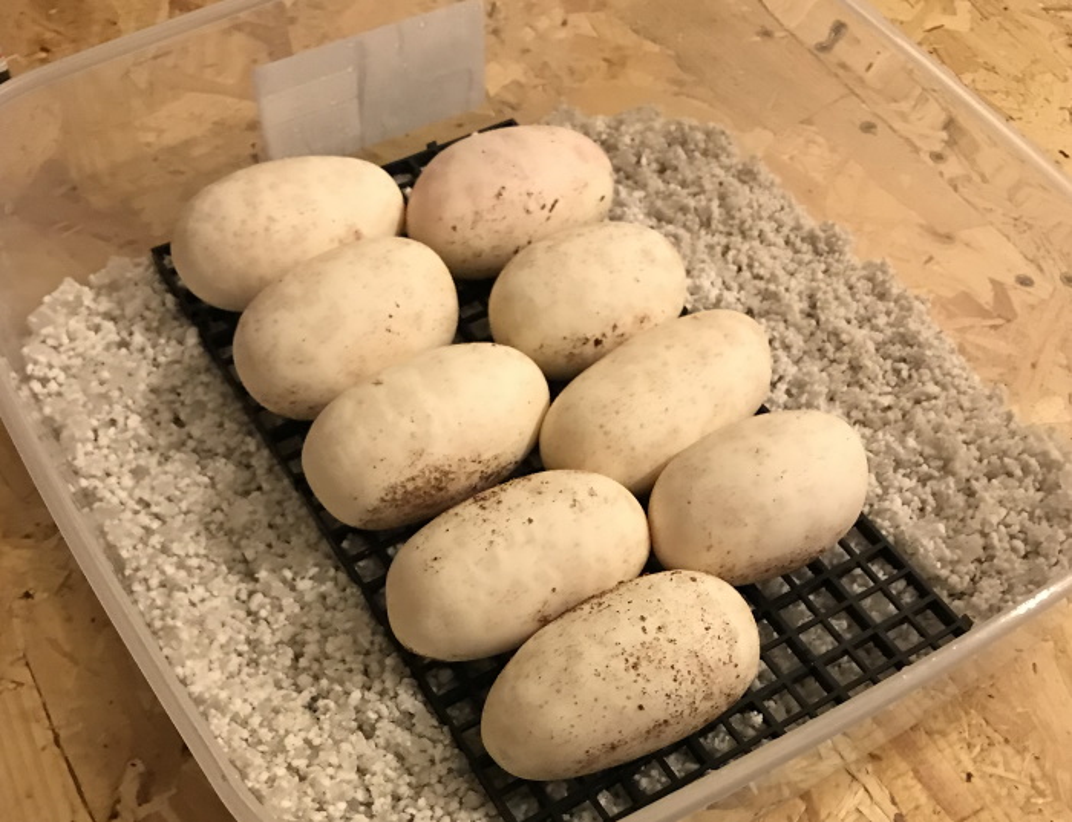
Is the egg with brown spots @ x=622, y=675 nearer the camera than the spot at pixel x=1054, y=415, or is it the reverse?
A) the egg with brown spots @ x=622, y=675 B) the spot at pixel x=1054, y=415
A
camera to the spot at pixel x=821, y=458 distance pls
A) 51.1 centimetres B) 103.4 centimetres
A
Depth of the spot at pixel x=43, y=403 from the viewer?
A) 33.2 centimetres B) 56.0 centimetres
B
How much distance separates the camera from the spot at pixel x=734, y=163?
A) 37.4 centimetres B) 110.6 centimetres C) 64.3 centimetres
C
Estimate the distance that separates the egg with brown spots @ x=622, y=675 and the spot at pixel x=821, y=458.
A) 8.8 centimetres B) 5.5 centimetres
A
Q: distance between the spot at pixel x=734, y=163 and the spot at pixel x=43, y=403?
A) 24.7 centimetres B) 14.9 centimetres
A
